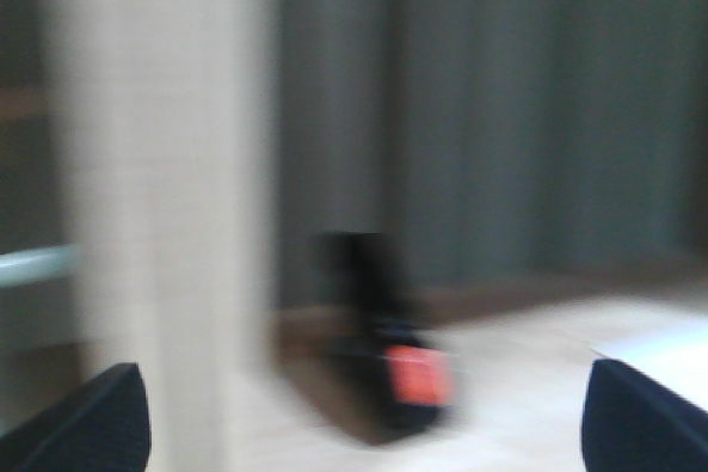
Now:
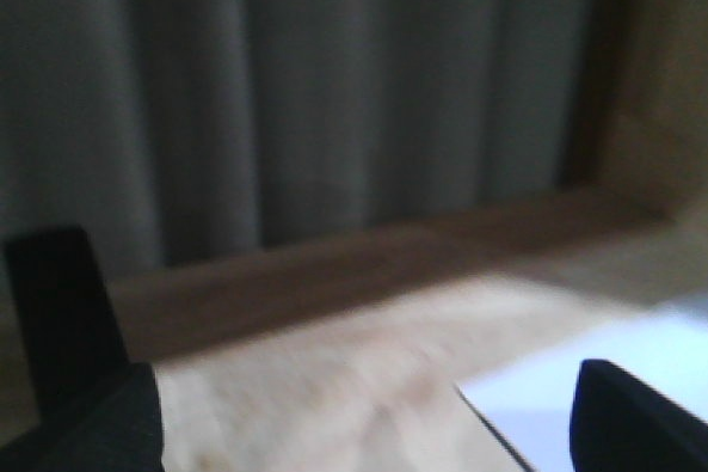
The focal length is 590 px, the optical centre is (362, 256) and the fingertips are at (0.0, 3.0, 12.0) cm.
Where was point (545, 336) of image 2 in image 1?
[659, 327]
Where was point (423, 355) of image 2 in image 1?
[563, 334]
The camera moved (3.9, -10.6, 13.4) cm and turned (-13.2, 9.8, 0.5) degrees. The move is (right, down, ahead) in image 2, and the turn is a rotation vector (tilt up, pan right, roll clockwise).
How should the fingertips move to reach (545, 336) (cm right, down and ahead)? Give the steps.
In image 1: (659, 327)
Lens distortion: small
Without the rotation = (659, 327) rotated by (13.2, -9.8, -0.5) degrees = (541, 188)
Disparity in y = 188 - 336 = -148 px
Pixels from centre = 188 - 256 = -68 px
Depth = (focal length * move down - pixels from centre * move ahead) / disparity = (590 * (-10.6) - (-68) * 13.4) / (-148) = (-6254 - (-911.2)) / (-148) = -5342.8 / (-148) = 36.1 cm
Right of the camera = (x - centre x) * depth / focal length = (545 - 362) * 36.1 / 590 = 11.2 cm
Down from the camera = (y - centre y) * depth / focal length = (336 - 256) * 36.1 / 590 = 4.9 cm
From the fingertips = (right, down, depth) - fingertips = (11.2, 4.9, 36.1) - (0.0, 3.0, 12.0) = (11.2, 1.9, 24.1) cm
Between the fingers? no
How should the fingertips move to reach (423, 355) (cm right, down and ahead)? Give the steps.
In image 1: (563, 334)
Lens distortion: small
Without the rotation = (563, 334) rotated by (13.2, -9.8, -0.5) degrees = (455, 195)
Disparity in y = 195 - 355 = -160 px
Pixels from centre = 195 - 256 = -61 px
Depth = (focal length * move down - pixels from centre * move ahead) / disparity = (590 * (-10.6) - (-61) * 13.4) / (-160) = (-6254 - (-817.4)) / (-160) = -5436.6 / (-160) = 34.0 cm
Right of the camera = (x - centre x) * depth / focal length = (423 - 362) * 34.0 / 590 = 3.5 cm
Down from the camera = (y - centre y) * depth / focal length = (355 - 256) * 34.0 / 590 = 5.7 cm
From the fingertips = (right, down, depth) - fingertips = (3.5, 5.7, 34.0) - (0.0, 3.0, 12.0) = (3.5, 2.7, 22.0) cm
Between the fingers? no
